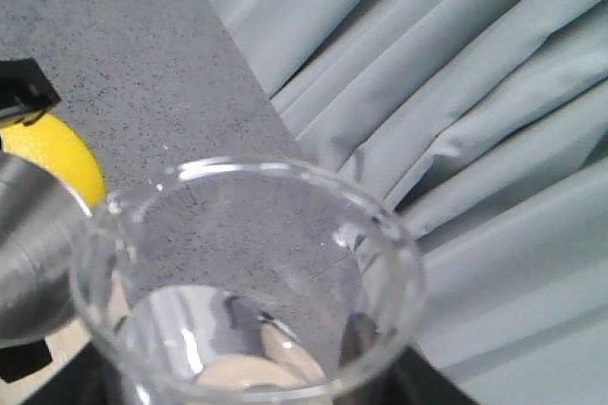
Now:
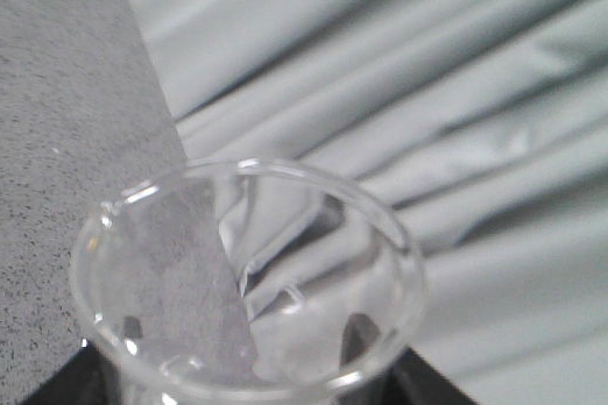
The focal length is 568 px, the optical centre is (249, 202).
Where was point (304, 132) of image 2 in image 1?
[398, 74]
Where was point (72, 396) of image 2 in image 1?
on the gripper
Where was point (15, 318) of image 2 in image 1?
hidden
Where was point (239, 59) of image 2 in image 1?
[318, 20]
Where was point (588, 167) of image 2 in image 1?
out of view
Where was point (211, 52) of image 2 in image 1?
[290, 21]
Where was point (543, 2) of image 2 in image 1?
out of view
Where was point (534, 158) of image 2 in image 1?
out of view
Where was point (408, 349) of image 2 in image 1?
on the gripper
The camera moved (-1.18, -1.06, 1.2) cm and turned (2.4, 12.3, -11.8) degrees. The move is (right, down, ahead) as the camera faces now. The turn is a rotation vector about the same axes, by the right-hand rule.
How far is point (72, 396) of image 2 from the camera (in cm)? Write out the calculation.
Same point in image 1: it moves with the camera, so can't triangulate
Depth ≈ 8.2 cm
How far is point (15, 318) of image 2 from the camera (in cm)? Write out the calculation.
Same point in image 1: hidden, so can't triangulate
Depth ≈ 34.3 cm
